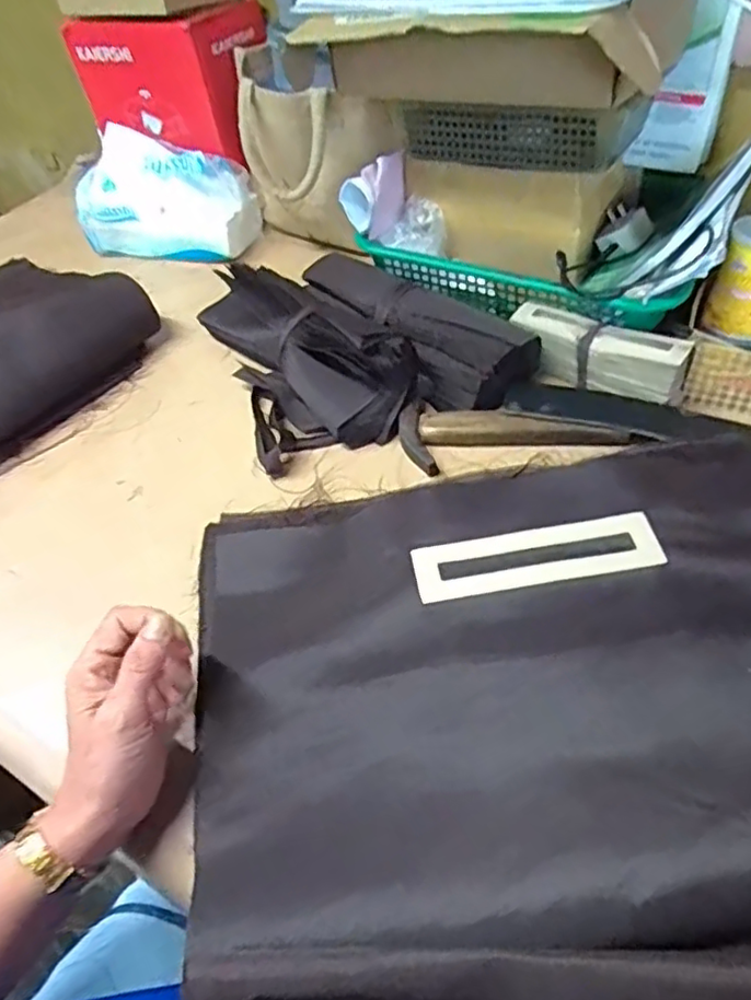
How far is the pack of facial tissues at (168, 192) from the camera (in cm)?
87.4
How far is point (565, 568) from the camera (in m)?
0.44
